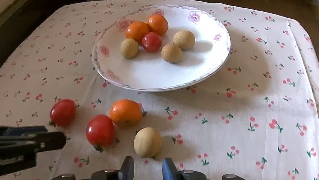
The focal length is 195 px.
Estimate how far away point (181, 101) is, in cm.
22.7
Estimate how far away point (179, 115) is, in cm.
21.9
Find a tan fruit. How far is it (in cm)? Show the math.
Pixel: (147, 142)
Opposite edges: (147, 127), (147, 157)
Size in pixels = 157 − 127 = 30 px
Actual size ≈ 3.0 cm
Depth = focal length × actual size / size in pixels = 195 × 3.0 / 30 = 19.5 cm
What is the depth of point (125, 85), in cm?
21.1
